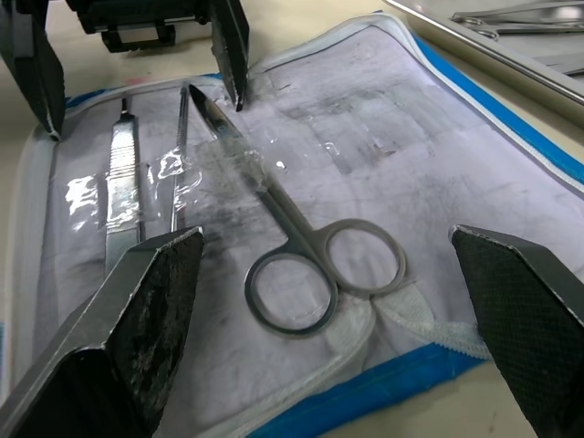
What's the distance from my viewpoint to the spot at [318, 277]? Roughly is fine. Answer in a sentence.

I'd say 10 cm.

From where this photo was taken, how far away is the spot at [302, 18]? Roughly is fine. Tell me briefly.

About 22 cm from the camera.

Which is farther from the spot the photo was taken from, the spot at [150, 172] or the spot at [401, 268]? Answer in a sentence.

It's the spot at [150, 172].

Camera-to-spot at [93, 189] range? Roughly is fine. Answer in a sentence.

It's about 12 cm away.

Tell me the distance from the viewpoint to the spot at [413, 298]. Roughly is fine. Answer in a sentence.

I'd say 10 cm.

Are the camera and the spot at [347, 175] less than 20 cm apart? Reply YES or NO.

YES.

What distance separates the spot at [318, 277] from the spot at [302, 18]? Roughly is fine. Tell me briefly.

Roughly 18 cm in a straight line.

